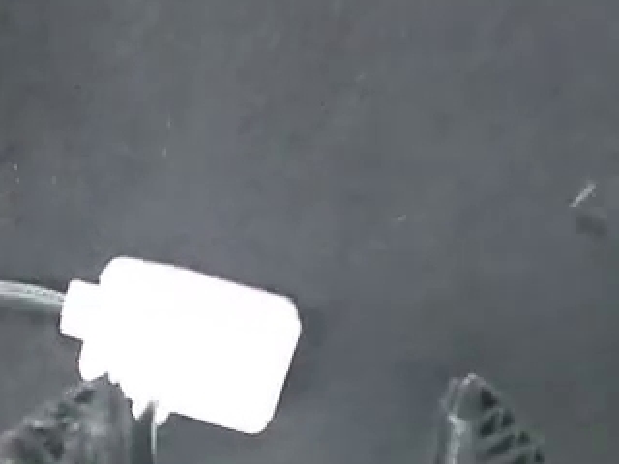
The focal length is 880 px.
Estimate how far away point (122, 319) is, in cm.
20.9
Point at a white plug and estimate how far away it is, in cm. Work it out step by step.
Pixel: (198, 347)
Endpoints: (63, 314), (285, 374)
Size in the image = √((285 - 63)² + (374 - 314)²) = 230 px
Real size ≈ 5.7 cm
Distance = focal length × real size / size in the image = 880 × 5.7 / 230 = 21.8 cm
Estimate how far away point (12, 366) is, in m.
0.228
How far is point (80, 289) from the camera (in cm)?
21.8
